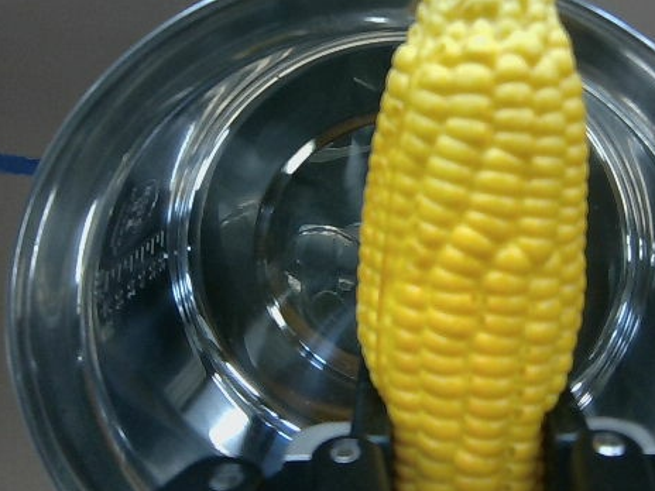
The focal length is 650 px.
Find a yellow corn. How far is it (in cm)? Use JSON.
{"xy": [475, 230], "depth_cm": 11.5}
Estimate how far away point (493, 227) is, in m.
0.12
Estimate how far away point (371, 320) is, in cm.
13.3
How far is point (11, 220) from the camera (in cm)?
33.8
